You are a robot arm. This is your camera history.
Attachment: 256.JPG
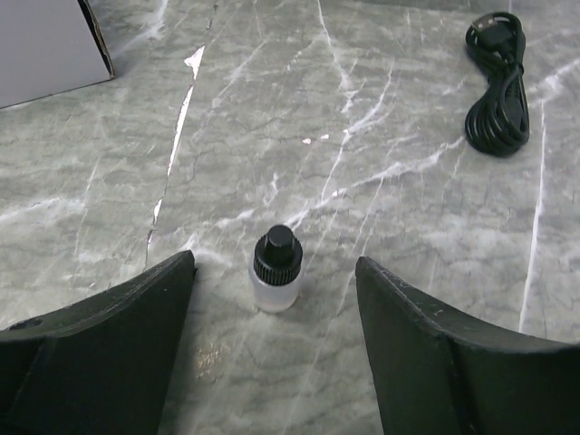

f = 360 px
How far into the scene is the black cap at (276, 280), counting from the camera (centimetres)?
Approximately 11.6 centimeters
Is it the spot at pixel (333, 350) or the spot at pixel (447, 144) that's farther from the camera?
The spot at pixel (447, 144)
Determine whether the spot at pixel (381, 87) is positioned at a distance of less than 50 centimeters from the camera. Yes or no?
Yes
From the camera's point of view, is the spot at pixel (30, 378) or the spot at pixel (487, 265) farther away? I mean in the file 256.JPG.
The spot at pixel (487, 265)
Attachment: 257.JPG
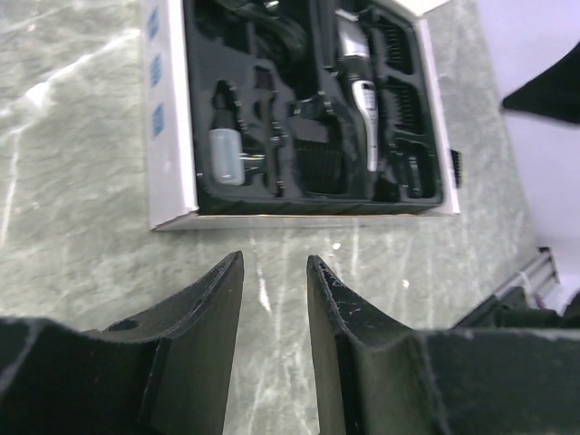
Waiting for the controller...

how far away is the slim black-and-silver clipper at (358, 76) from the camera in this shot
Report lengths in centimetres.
Approximately 29.4 centimeters
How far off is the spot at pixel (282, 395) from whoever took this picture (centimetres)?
Approximately 25.6 centimeters
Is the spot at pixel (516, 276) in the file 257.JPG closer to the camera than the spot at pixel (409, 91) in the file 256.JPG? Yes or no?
No
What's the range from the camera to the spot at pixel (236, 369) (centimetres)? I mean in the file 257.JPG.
Approximately 23.7 centimeters
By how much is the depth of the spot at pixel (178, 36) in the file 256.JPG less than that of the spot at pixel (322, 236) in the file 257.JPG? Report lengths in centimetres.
8.0 centimeters
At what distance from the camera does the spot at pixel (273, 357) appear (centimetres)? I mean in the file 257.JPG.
Approximately 25.7 centimeters
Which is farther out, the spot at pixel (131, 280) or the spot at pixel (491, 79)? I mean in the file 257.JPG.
The spot at pixel (491, 79)
